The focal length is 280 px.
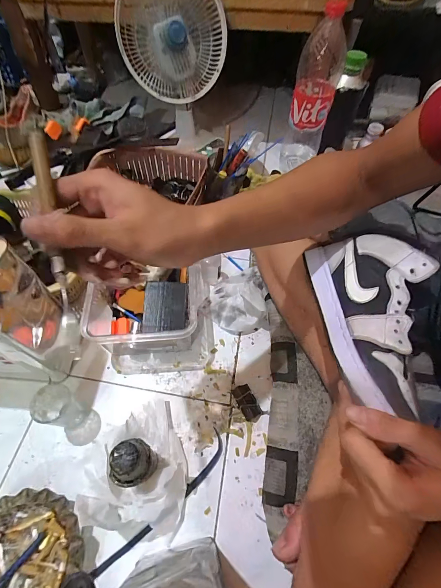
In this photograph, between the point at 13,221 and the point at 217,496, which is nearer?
the point at 217,496

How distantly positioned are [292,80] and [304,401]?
45.90 inches

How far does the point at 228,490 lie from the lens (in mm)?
390

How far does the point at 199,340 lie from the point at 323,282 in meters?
0.243

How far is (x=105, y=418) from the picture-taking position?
43.5 centimetres

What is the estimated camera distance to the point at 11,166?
30.01 inches

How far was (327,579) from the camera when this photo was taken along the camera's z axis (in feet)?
0.747

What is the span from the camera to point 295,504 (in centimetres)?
36.4

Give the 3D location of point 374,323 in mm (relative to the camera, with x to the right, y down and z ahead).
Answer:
(159, 31, 297)

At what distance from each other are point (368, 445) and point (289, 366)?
0.762 ft

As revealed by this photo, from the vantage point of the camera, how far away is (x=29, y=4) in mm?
613

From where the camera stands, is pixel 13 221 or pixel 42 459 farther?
pixel 13 221

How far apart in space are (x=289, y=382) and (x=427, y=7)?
2.961 ft

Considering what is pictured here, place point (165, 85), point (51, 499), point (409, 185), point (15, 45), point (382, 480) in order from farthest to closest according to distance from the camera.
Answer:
point (15, 45) → point (165, 85) → point (51, 499) → point (409, 185) → point (382, 480)

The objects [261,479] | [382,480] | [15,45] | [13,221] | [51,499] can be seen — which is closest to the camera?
[382,480]

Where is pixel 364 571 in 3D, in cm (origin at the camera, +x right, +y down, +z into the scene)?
(11.3, 21.8, 22.2)

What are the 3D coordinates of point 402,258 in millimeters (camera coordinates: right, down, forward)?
(208, -40, 331)

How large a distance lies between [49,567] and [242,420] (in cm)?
28.8

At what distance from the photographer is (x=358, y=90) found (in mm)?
663

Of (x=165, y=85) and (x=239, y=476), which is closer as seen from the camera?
(x=239, y=476)

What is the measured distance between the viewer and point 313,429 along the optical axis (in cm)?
40.0

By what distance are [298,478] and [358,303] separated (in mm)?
244

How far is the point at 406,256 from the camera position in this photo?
0.331 m
